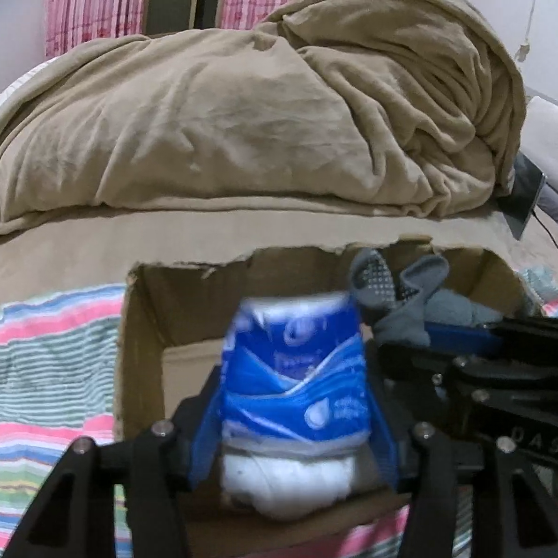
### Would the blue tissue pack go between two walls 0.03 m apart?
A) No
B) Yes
A) No

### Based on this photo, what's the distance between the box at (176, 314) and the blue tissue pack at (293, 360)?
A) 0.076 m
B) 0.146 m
A) 0.076 m

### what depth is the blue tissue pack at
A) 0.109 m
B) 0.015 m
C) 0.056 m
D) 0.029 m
A) 0.109 m

